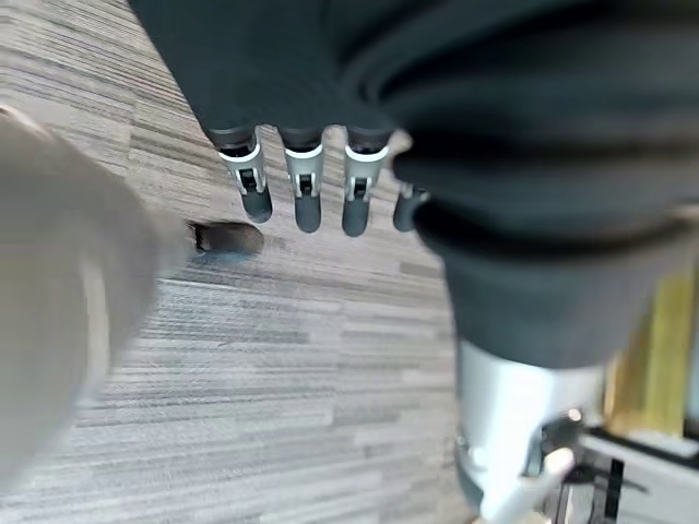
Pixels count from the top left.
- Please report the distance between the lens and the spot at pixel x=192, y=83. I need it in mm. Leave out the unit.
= 73
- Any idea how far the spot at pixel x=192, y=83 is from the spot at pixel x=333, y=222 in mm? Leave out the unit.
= 662
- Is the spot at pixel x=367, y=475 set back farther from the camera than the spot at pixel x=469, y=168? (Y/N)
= Y
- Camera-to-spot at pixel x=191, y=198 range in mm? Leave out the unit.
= 572
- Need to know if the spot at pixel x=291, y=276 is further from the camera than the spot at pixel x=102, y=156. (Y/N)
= Y
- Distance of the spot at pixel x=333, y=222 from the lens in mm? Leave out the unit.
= 730
